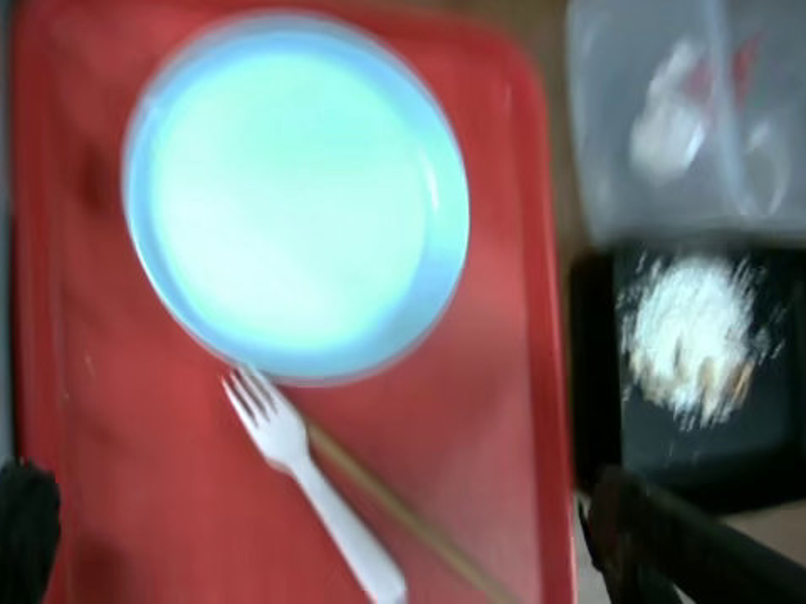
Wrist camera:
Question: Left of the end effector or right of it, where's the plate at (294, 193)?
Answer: Left for the plate.

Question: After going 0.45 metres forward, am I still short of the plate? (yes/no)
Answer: No.

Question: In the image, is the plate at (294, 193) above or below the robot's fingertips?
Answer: The plate at (294, 193) appears above the robot's fingertips in the image.

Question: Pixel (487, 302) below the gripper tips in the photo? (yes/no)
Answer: No.

